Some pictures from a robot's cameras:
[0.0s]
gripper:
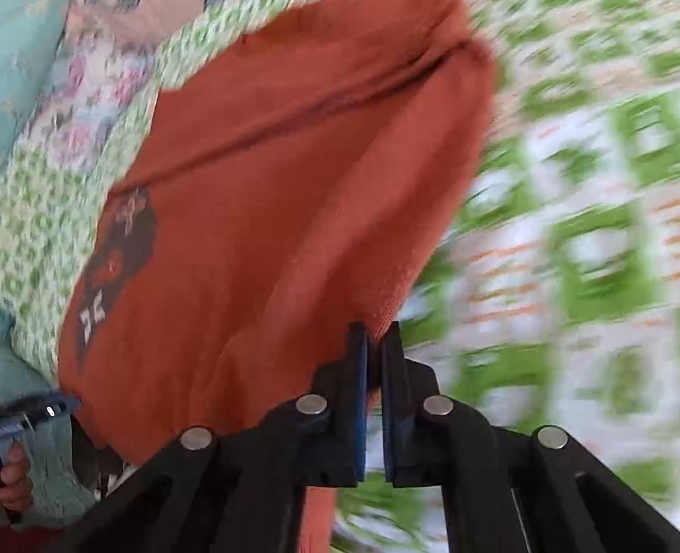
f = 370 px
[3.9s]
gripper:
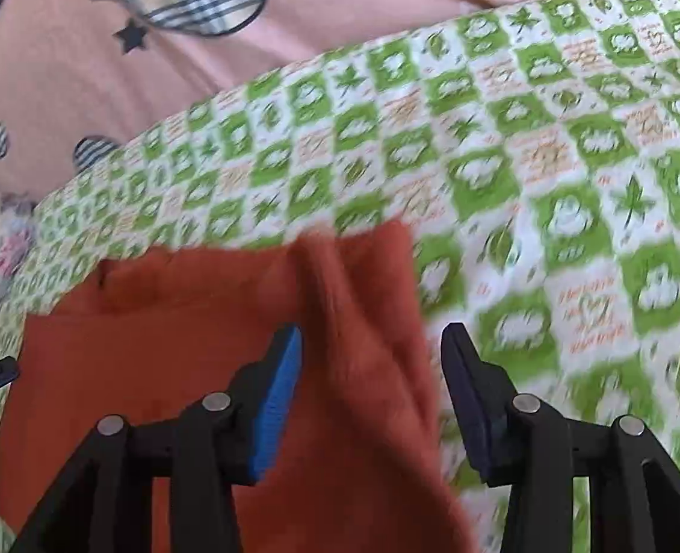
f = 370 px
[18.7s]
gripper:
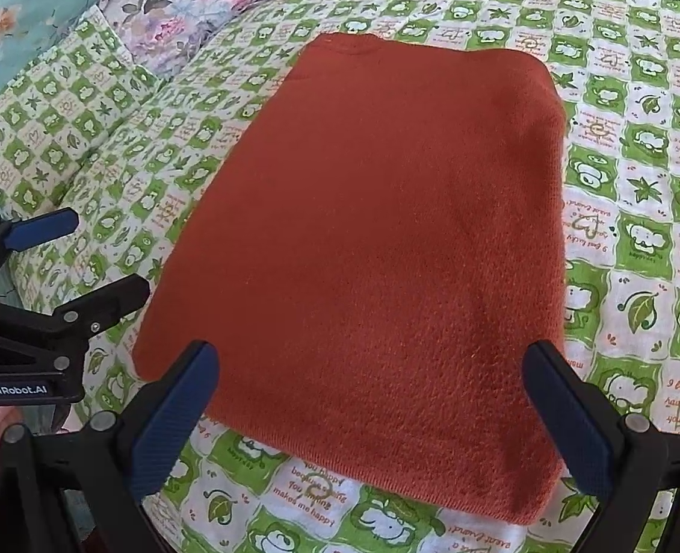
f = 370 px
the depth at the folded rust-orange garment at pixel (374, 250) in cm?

18.0

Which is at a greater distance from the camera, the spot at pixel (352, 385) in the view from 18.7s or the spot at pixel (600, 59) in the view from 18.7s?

spot at pixel (600, 59) in the view from 18.7s

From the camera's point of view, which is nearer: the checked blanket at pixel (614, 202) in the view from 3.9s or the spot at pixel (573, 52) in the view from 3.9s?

checked blanket at pixel (614, 202) in the view from 3.9s

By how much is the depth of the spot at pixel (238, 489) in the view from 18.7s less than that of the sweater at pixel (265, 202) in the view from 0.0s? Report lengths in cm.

6.5

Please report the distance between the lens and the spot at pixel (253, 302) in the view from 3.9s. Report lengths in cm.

22.4

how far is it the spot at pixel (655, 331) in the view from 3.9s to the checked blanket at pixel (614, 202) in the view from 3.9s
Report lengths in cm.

7.5

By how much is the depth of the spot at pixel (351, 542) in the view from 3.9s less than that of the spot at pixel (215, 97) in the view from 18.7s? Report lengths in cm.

26.0

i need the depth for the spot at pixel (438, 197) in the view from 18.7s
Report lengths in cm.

18.2

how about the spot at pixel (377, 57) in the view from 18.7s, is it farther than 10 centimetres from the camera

yes

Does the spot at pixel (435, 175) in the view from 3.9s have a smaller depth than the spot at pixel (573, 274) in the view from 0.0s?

no

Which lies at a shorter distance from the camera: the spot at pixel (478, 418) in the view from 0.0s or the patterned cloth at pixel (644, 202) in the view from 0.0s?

spot at pixel (478, 418) in the view from 0.0s

